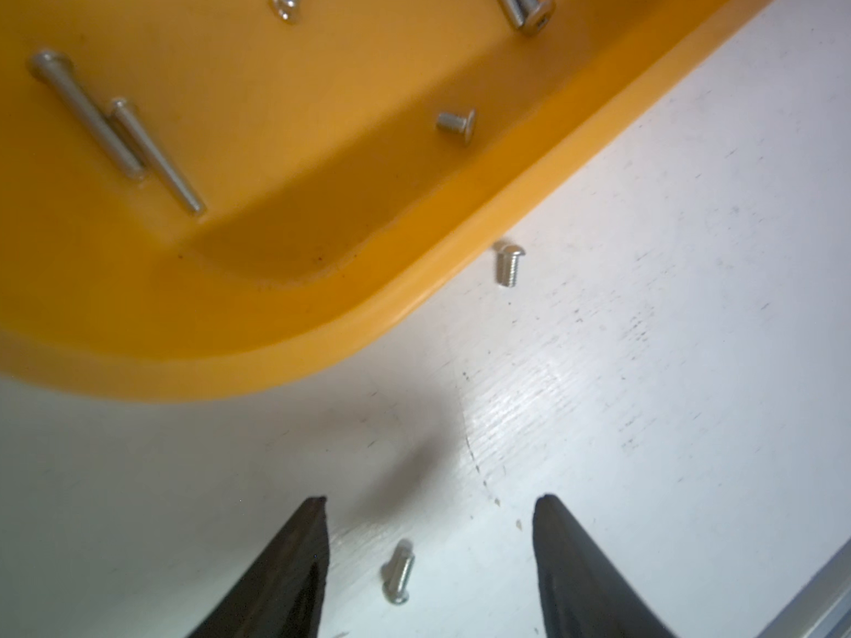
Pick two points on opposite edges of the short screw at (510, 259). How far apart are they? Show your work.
True size ≈ 1.4 cm
Edge pixels: (502, 285), (515, 245)
Size in pixels = sqrt((515 - 502)^2 + (285 - 245)^2) = 42 px
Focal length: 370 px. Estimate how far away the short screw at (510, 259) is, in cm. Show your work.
Depth = focal length * true size / size in pixels = 370 * 1.4 / 42 = 12.3 cm
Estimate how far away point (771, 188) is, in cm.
15.9
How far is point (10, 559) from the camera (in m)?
0.099
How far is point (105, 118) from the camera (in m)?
0.100
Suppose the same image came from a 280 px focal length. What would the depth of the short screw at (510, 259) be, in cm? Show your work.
Depth = focal length * true size / size in pixels = 280 * 1.4 / 42 = 9.3 cm
